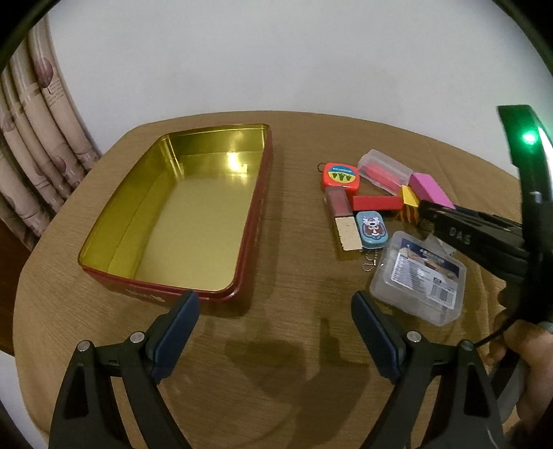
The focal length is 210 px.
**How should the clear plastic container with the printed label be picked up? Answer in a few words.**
Gently, without crushing the plastic.

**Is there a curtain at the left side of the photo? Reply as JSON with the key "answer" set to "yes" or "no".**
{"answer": "yes"}

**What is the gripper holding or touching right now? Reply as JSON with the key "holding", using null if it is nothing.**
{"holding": null}

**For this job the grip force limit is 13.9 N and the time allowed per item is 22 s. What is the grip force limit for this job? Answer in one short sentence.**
The grip force limit is 13.9 N.

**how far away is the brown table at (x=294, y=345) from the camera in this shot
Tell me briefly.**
About 16.6 centimetres from the camera.

